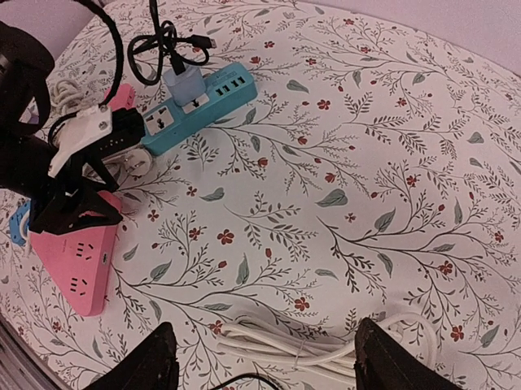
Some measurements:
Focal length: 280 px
The three-part move needed to put the fingertips on the charger @ column 186, row 81 is 85 mm to the left, 81 mm up and 252 mm forward.
